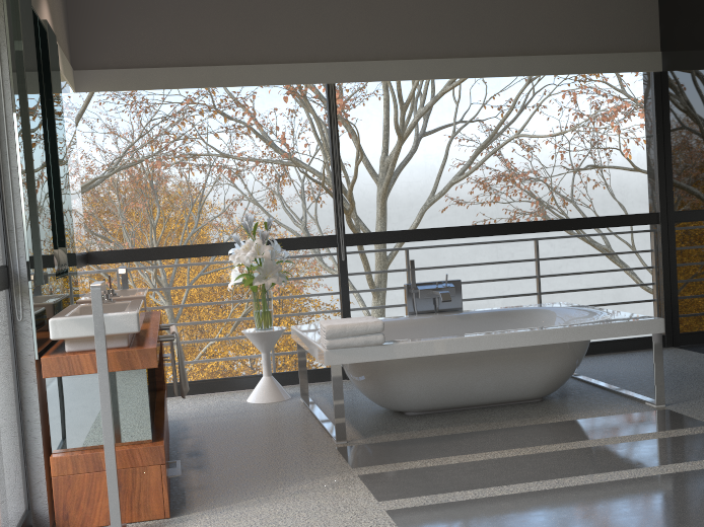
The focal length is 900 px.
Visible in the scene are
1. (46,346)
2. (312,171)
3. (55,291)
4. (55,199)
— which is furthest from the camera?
(312,171)

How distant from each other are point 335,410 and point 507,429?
934mm

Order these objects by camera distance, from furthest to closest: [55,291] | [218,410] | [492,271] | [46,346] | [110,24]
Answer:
[492,271]
[110,24]
[218,410]
[55,291]
[46,346]

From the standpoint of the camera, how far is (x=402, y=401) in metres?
5.19

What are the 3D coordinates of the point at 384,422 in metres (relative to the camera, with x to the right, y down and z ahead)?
(0.19, 0.92, 5.17)

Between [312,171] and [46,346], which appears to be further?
[312,171]

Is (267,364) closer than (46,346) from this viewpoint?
No

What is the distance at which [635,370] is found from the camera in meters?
6.28

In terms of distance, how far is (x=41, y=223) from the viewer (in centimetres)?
385

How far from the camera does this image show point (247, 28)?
643cm

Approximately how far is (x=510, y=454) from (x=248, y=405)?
2.18 meters

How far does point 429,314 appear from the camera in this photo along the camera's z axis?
6100 mm

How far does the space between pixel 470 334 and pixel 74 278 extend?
227 centimetres

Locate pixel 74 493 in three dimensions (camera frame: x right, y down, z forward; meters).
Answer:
(-1.11, 0.92, 3.58)

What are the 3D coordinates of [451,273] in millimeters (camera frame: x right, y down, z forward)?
(926, 90, 8339)

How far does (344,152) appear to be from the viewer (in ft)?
27.4

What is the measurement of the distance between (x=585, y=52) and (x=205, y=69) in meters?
2.90

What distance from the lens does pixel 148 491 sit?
3640mm

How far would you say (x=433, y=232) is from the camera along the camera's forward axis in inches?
267

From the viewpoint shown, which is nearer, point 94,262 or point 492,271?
point 94,262

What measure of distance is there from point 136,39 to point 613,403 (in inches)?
157

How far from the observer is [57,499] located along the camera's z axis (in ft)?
11.7

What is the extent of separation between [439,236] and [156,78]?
2351mm
